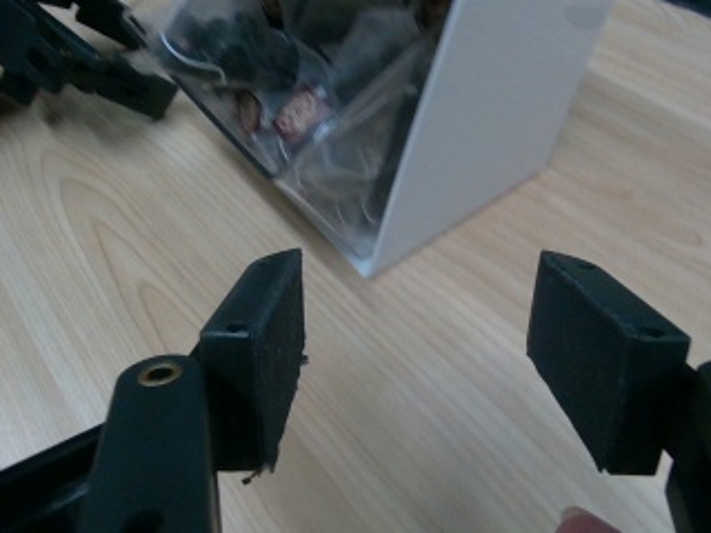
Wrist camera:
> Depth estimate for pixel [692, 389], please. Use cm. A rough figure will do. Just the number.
7
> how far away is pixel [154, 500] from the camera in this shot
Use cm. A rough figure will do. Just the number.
5
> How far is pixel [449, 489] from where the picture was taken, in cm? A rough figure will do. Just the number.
17
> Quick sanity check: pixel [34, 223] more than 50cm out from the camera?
No
